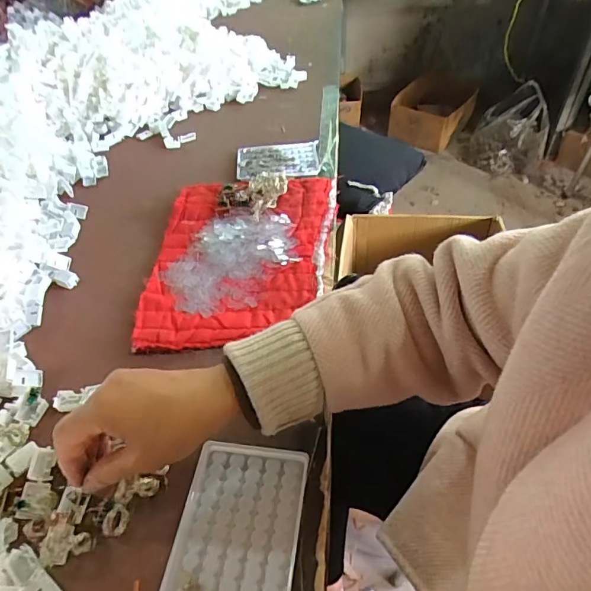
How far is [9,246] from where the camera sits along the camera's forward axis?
22.36 inches

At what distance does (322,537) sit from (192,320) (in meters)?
0.261

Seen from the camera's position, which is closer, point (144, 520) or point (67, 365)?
point (144, 520)

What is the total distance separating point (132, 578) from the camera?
340mm

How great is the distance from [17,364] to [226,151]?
1.552 feet

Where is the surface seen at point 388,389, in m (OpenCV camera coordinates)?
(0.072, 0.073, 0.351)

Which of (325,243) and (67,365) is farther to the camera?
(325,243)

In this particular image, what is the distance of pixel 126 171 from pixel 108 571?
24.06 inches

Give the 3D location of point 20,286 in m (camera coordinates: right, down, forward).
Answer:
(-0.328, -0.011, 0.540)

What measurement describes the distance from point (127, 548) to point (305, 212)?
44.0cm

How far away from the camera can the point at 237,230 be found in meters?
0.598

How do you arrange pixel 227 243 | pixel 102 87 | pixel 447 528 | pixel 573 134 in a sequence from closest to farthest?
1. pixel 447 528
2. pixel 227 243
3. pixel 102 87
4. pixel 573 134

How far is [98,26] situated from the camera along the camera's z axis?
3.168ft

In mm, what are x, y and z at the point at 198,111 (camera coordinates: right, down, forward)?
(-193, -365, 898)

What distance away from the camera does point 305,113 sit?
933mm

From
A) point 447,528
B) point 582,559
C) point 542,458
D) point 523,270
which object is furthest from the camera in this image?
point 447,528

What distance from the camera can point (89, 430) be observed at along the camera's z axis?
1.009ft

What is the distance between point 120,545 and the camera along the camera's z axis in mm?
358

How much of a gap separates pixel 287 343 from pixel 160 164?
0.563m

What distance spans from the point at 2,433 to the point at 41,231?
318 mm

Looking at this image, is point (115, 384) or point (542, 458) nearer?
point (542, 458)

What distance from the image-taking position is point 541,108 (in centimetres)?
188.6

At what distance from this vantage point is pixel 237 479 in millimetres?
381
